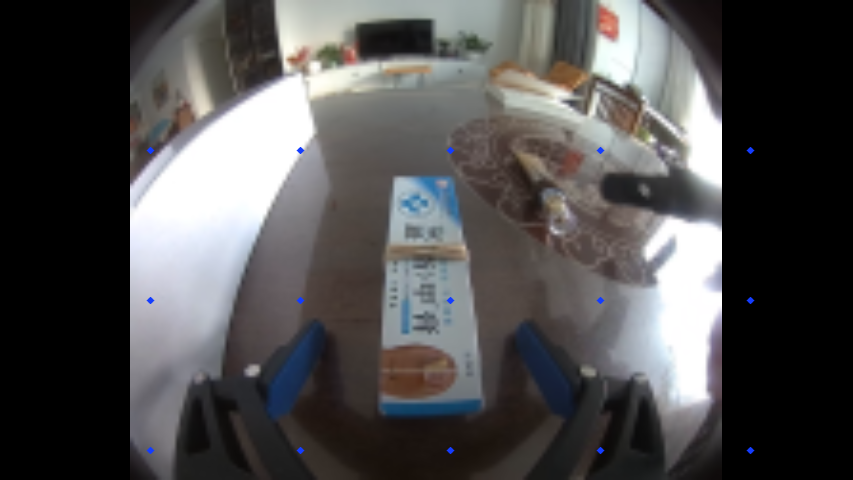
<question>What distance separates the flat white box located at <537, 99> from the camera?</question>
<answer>346 mm</answer>
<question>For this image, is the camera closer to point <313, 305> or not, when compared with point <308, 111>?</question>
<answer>Yes</answer>
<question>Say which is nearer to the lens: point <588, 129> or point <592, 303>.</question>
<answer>Point <592, 303></answer>
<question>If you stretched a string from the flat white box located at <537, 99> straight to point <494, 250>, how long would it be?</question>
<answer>426 mm</answer>
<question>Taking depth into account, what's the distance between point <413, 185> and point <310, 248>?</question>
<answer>84 mm</answer>
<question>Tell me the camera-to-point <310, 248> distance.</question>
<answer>148 mm</answer>
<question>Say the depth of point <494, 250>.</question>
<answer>147 mm</answer>
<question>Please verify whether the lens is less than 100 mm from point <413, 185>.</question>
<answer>No</answer>
